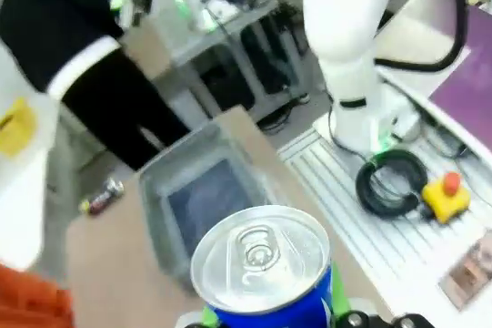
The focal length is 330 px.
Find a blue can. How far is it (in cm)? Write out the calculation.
Position in the image: (261, 265)
Opposite edges: (229, 325), (330, 265)
Size in the image = √((330 − 229)² + (325 − 265)²) = 117 px
Physical size ≈ 4.1 cm
Depth = focal length × physical size ÷ size in the image = 330 × 4.1 ÷ 117 = 11.6 cm
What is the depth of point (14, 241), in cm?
94.6
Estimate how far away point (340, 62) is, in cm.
54.6
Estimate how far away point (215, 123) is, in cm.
68.3
